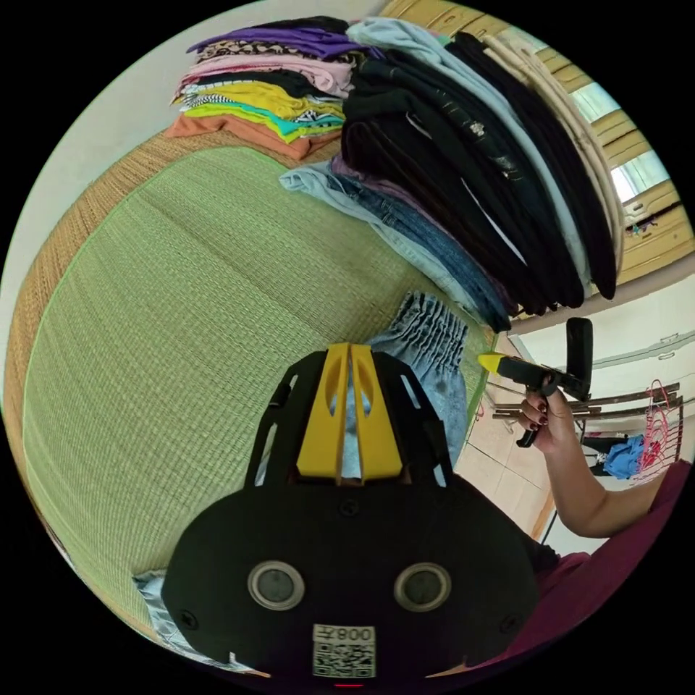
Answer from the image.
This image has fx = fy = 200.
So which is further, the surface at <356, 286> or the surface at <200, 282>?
surface at <356, 286>
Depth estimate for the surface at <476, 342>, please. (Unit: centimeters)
45.0
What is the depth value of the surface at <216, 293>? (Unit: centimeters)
27.9
